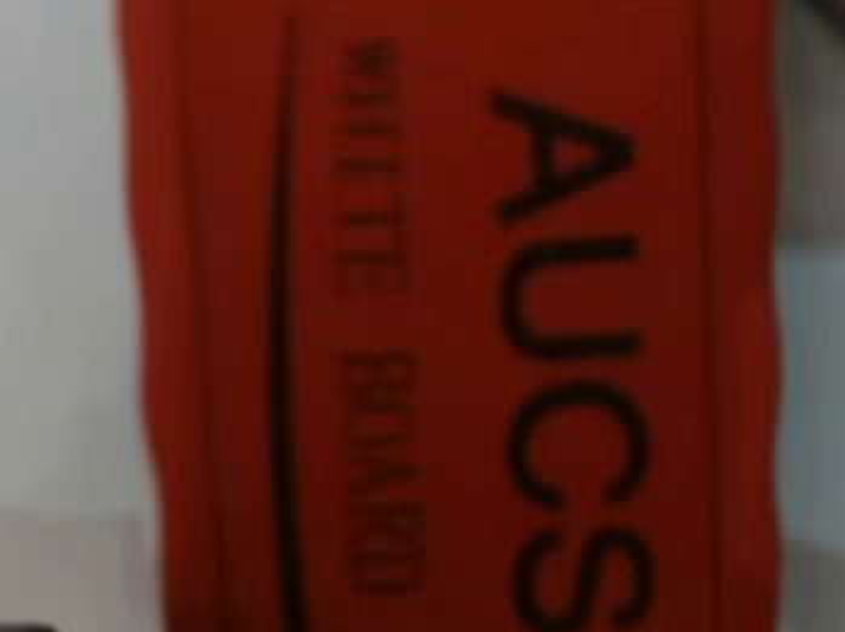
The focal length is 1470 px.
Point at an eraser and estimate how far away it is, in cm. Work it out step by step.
Location: (461, 354)
Edge pixels: (141, 379), (780, 370)
Span in the image = √((780 − 141)² + (379 − 370)²) = 639 px
Real span ≈ 5.8 cm
Depth = focal length × real span ÷ span in the image = 1470 × 5.8 ÷ 639 = 13.3 cm
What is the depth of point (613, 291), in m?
0.13
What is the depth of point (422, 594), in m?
0.14
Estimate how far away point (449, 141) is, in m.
0.13
